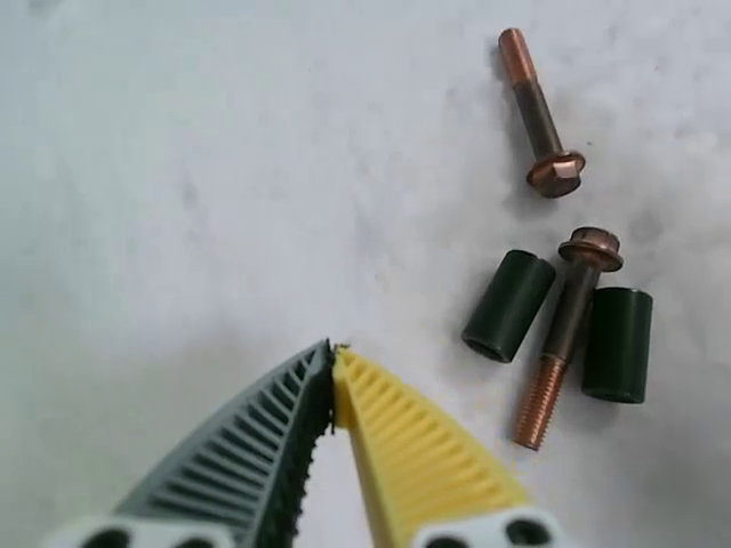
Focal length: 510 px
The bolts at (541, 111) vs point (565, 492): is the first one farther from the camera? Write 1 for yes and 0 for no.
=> 1
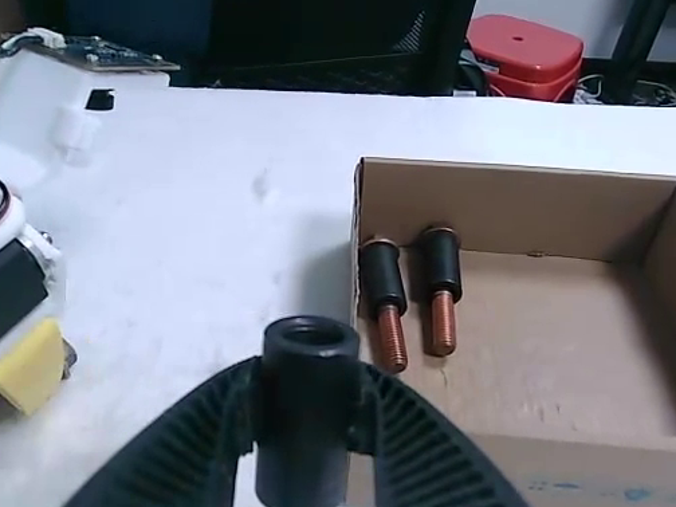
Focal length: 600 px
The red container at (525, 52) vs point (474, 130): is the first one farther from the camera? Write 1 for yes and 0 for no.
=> 1
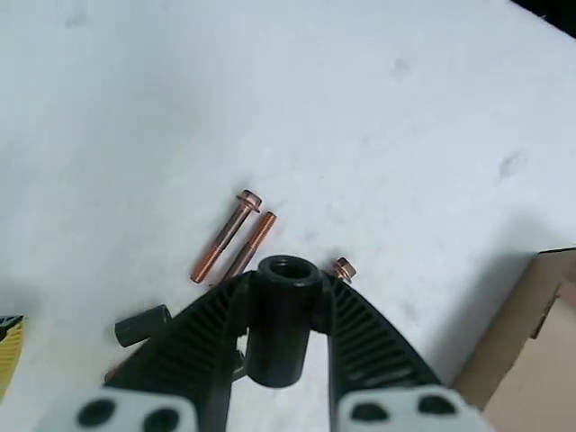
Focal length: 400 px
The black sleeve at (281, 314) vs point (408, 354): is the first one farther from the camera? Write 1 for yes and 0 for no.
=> 1
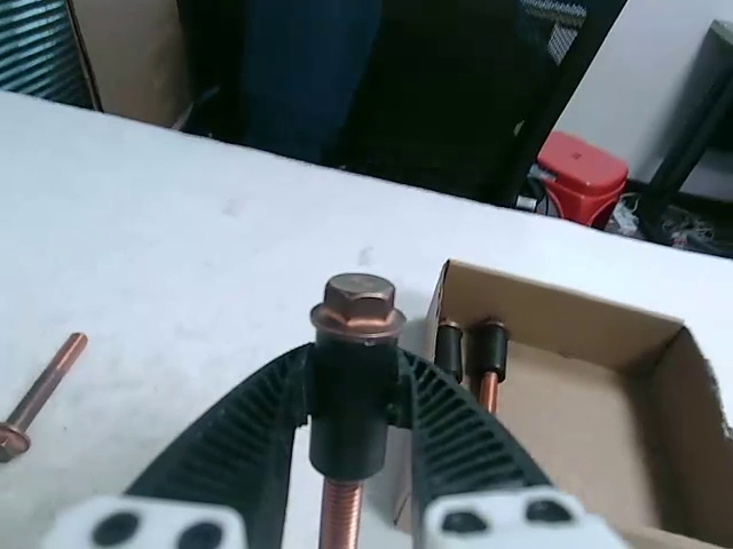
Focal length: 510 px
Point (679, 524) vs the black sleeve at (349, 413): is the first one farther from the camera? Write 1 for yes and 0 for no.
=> 1
